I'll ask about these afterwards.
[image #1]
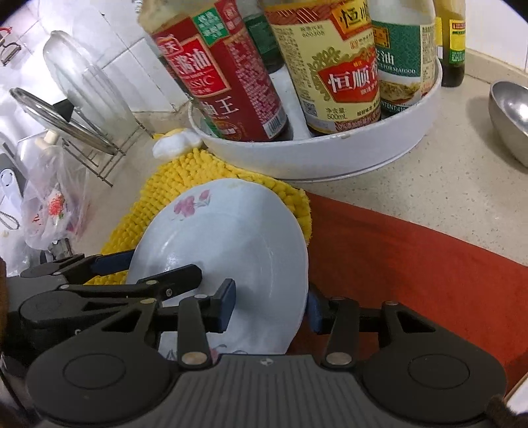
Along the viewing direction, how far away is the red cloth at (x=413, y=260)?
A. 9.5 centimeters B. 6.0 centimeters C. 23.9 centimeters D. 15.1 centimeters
D

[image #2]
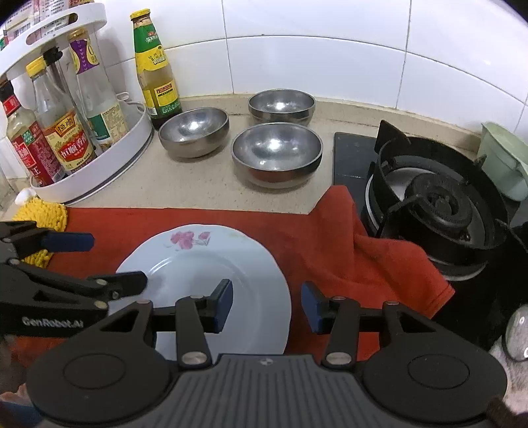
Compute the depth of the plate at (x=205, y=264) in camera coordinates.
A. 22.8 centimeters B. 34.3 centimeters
A

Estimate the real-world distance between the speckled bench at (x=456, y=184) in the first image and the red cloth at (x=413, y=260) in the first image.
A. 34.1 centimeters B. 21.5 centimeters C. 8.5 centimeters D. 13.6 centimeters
C

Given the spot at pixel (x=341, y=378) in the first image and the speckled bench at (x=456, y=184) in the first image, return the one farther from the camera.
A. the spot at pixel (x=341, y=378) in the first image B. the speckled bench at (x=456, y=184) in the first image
B

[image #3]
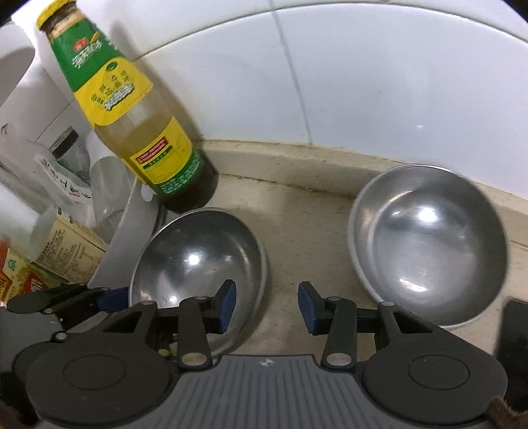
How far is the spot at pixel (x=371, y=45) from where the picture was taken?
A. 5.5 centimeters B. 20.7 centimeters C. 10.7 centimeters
C

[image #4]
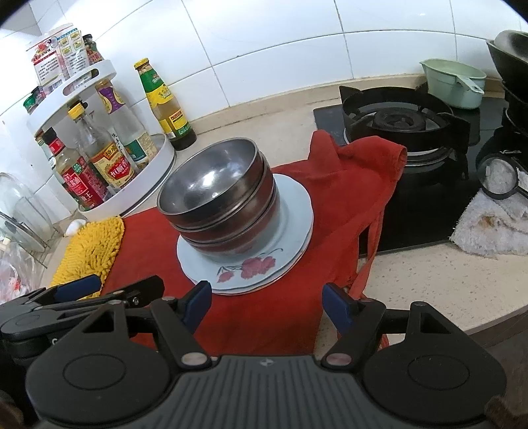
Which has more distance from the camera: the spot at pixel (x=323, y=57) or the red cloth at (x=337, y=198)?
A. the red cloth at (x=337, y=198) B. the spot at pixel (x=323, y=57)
B

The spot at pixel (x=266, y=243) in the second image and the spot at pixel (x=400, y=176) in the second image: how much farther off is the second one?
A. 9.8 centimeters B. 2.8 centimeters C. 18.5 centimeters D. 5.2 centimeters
D

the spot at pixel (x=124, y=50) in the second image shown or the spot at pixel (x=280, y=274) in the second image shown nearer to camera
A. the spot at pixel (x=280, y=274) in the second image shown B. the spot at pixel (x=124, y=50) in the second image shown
A

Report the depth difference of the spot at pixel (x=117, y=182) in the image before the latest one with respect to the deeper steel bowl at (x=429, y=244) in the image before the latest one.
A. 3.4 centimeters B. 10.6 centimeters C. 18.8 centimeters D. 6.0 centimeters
B

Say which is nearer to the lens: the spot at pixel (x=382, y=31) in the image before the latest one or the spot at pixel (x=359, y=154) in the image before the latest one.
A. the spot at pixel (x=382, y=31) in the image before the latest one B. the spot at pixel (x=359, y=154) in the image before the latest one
A

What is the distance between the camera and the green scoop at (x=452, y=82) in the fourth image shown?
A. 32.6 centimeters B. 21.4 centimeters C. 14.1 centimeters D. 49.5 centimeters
A

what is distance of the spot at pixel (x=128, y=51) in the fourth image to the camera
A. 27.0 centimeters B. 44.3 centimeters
B

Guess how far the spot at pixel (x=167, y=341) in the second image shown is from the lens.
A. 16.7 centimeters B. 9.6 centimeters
A

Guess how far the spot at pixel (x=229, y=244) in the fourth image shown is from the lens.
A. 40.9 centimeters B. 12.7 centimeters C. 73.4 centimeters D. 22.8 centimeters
D

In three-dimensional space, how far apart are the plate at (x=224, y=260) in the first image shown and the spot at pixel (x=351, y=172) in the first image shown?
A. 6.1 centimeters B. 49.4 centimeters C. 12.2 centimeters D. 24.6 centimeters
C

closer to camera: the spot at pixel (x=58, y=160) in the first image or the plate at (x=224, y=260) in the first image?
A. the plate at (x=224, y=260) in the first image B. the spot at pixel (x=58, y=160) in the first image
A

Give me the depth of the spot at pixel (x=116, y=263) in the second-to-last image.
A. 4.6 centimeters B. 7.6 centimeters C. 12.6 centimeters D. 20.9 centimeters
D

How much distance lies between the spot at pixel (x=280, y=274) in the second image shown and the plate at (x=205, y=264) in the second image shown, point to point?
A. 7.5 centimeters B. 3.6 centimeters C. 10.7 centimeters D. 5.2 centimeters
A

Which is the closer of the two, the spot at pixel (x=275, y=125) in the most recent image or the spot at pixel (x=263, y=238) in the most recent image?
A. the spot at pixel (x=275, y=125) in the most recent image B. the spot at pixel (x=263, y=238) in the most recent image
B

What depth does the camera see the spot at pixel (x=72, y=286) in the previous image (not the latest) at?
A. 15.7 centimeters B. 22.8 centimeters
A

